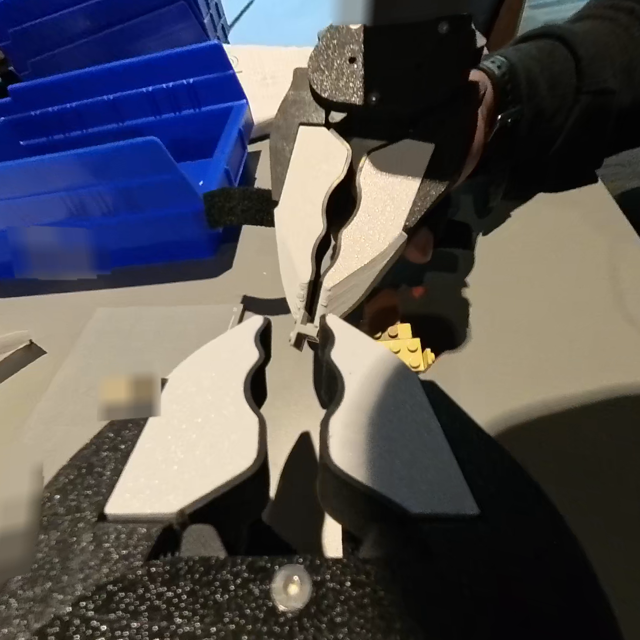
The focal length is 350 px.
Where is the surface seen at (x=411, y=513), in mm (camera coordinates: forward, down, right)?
(61, 35, 16)

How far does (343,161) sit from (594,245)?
0.650 ft

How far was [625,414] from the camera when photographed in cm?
17.8

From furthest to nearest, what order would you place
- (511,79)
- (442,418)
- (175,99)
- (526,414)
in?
(175,99) > (511,79) > (526,414) > (442,418)

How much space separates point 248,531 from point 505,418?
141 millimetres

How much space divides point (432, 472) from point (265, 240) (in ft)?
0.890

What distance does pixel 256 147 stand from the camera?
0.435 m

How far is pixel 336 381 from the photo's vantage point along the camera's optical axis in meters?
0.094

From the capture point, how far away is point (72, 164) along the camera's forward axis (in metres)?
0.231

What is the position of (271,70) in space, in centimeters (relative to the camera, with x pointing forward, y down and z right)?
(45.0, -29.9, -6.1)

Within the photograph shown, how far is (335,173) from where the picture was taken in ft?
0.541

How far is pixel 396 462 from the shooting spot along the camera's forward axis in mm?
71

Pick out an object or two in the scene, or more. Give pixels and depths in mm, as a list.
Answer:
- bins (68, 165): 232 mm

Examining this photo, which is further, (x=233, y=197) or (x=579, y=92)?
(x=579, y=92)

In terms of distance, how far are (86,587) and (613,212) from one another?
355mm

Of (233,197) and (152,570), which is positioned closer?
(152,570)

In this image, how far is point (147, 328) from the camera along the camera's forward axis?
0.254 meters

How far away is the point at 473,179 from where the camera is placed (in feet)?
1.066
